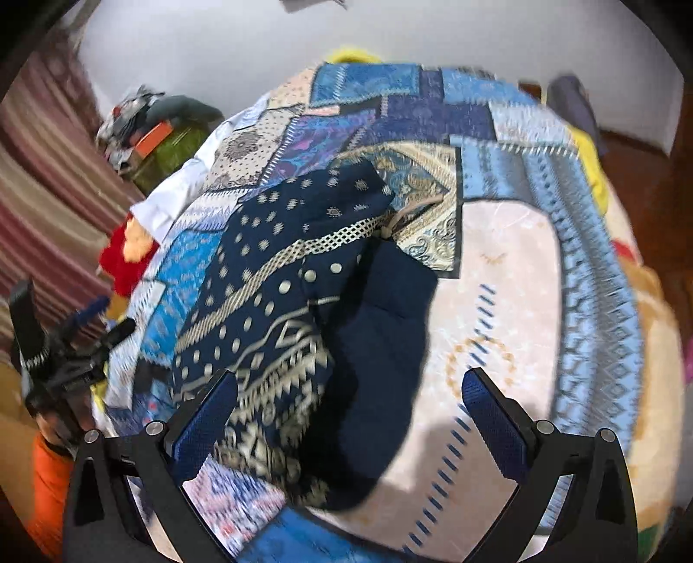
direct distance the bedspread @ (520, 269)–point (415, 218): 0.114 meters
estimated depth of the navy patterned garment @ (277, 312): 0.181 meters
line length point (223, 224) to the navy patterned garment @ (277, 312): 0.338 meters
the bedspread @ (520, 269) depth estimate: 0.187 meters
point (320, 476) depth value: 0.163 meters
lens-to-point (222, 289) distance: 0.224 meters
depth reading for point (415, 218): 0.253 meters
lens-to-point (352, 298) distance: 0.222 meters
